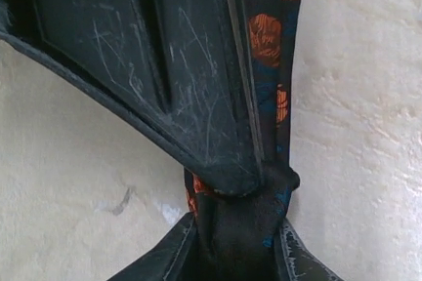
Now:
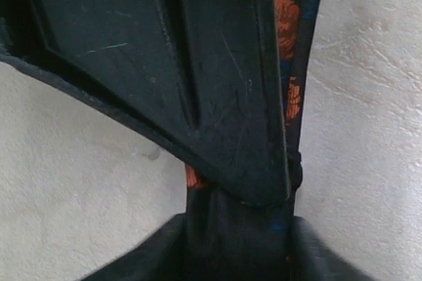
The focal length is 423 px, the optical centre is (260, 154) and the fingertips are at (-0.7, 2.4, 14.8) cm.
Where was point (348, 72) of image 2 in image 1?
[305, 118]
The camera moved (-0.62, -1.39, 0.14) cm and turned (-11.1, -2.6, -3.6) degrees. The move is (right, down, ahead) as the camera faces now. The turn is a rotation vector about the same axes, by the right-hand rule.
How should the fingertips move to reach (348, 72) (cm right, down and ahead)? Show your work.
In image 1: (305, 118)
Lens distortion: small
Without the rotation = (305, 118) rotated by (11.1, 2.6, 3.6) degrees = (331, 36)
Parallax in y = 36 - 72 = -36 px
Pixels from centre = 36 - 154 = -118 px
Depth = (focal length * move down - pixels from centre * move ahead) / parallax = (423 * (-1.39) - (-118) * 0.14) / (-36) = (-587.97 - (-16.52)) / (-36) = -571.45 / (-36) = 15.9 cm
Right of the camera = (x - centre x) * depth / focal length = (348 - 260) * 15.9 / 423 = 3.3 cm
Down from the camera = (y - centre y) * depth / focal length = (72 - 154) * 15.9 / 423 = -3.1 cm
Offset = (right, down, depth) - fingertips = (3.3, -3.1, 15.9) - (-0.7, 2.4, 14.8) = (4.0, -5.5, 1.1) cm
Between the fingers? no
